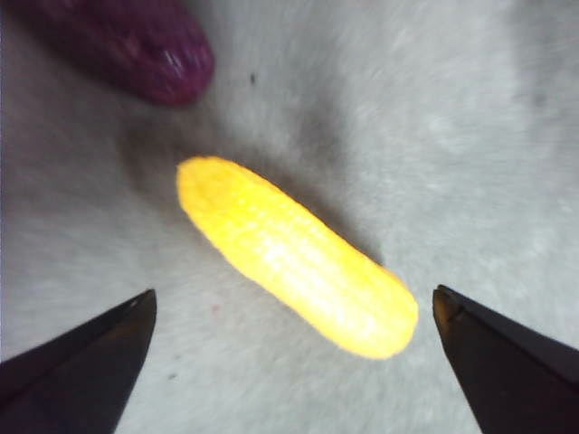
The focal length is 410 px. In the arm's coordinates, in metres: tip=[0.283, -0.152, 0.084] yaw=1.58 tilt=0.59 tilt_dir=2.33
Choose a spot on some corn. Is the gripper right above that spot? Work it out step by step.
Corn: pixel (294, 258)
Where the gripper would land: (229, 278)
Offset right in the image ≈ 0.015 m
Offset up in the image ≈ 0.012 m
Image right, in the arm's axes = (cos(yaw), sin(yaw)) = (cos(1.58), sin(1.58)) = (-0.009, 1.000)
Image up, in the arm's axes = (-sin(yaw), cos(yaw)) = (-1.000, -0.009)
Move = offset right × image right + offset up × image up = 0.015 × (-0.009, 1.000) + 0.012 × (-1.000, -0.009) = (-0.012, 0.015) m
Target = tip + move = (0.283, -0.152) + (-0.012, 0.015) = (0.271, -0.137) m
Length of the move = √((-0.012)² + 0.015²) = 0.019 m
Lined up (within 0.02 m)? 0.019 < 0.02, so yes
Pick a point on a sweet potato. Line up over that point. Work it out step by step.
Sweet potato: pixel (137, 46)
Where the gripper would land: (229, 278)
Offset right in the image ≈ -0.045 m
Offset up in the image ≈ 0.088 m
Image right, in the arm's axes = (cos(yaw), sin(yaw)) = (cos(1.58), sin(1.58)) = (-0.009, 1.000)
Image up, in the arm's axes = (-sin(yaw), cos(yaw)) = (-1.000, -0.009)
Move = offset right × image right + offset up × image up = -0.045 × (-0.009, 1.000) + 0.088 × (-1.000, -0.009) = (-0.088, -0.046) m
Target = tip + move = (0.283, -0.152) + (-0.088, -0.046) = (0.195, -0.198) m
Length of the move = √((-0.088)² + (-0.046)²) = 0.099 m
Already lined up (within 0.02 m)? 0.099 ≥ 0.02, so no
